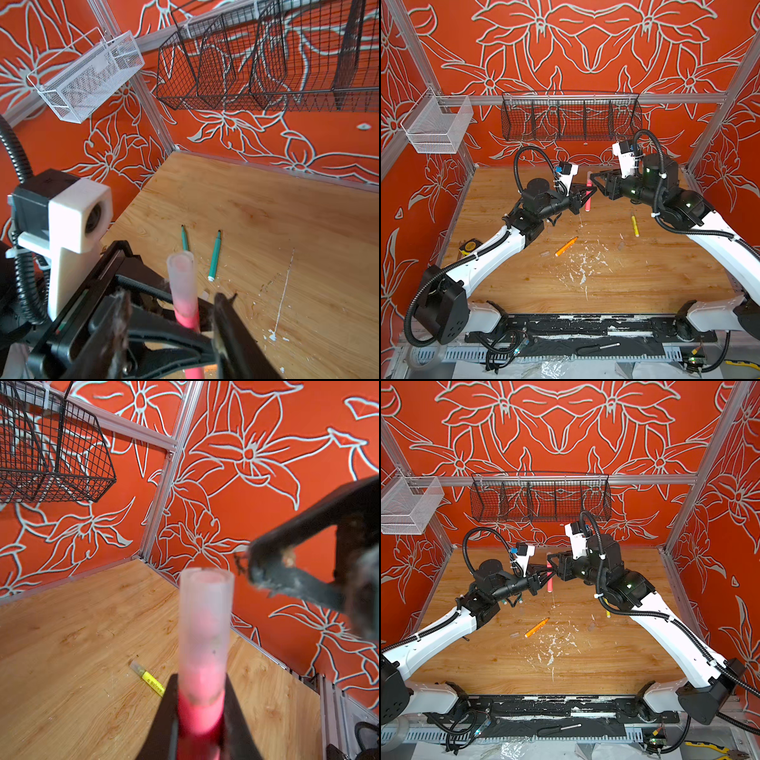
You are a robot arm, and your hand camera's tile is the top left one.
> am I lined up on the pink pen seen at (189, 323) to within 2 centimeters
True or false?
false
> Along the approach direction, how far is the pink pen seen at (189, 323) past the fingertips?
The pink pen seen at (189, 323): 17 millimeters.
